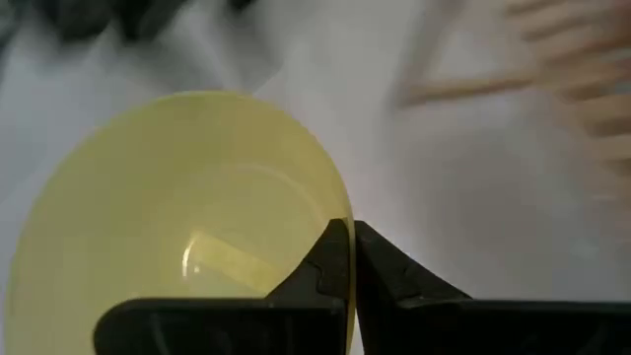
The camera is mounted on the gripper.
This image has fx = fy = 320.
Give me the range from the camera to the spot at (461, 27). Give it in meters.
0.466 m

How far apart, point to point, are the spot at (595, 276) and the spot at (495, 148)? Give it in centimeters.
15.9 cm

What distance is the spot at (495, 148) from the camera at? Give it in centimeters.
37.3 cm

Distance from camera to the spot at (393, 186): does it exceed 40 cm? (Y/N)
N

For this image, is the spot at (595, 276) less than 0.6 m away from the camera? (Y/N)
Y

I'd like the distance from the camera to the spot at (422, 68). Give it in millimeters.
423 mm

